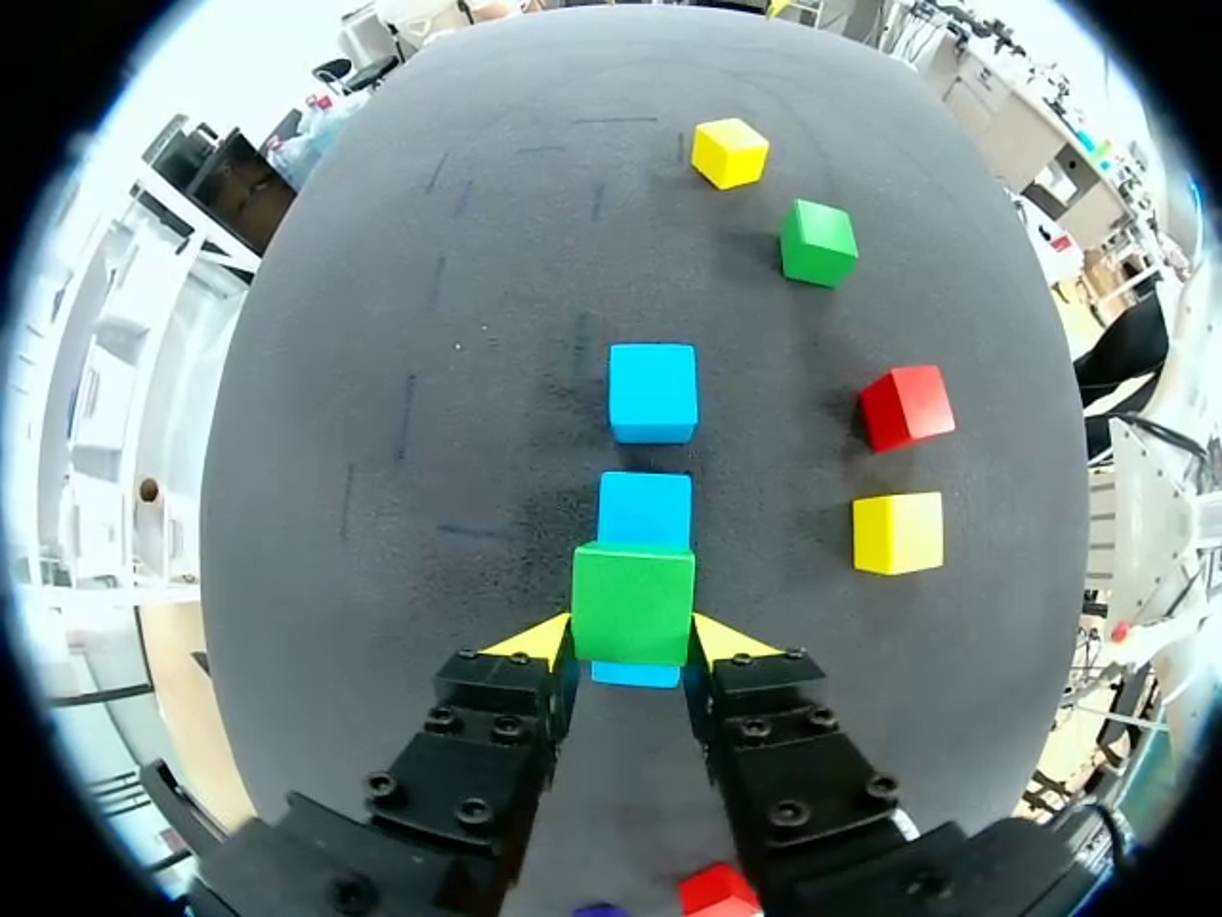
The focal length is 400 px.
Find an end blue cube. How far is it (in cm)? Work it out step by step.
Position in the image: (655, 402)
Endpoints: (610, 394), (697, 394)
Size in the image = 697 - 610 = 87 px
True size ~ 3.0 cm
Distance from the camera = focal length * true size / size in the image = 400 * 3.0 / 87 = 13.8 cm
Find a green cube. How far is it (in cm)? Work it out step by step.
Position in the image: (634, 593)
Endpoints: (573, 601), (691, 607)
Size in the image = sqrt((691 - 573)**2 + (607 - 601)**2) = 118 px
True size ~ 3.0 cm
Distance from the camera = focal length * true size / size in the image = 400 * 3.0 / 118 = 10.2 cm
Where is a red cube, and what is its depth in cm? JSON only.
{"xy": [905, 405], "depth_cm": 13.4}
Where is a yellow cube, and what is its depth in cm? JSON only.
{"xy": [898, 530], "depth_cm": 12.7}
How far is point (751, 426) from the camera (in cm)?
16.5
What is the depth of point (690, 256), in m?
0.178
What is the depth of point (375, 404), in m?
0.174
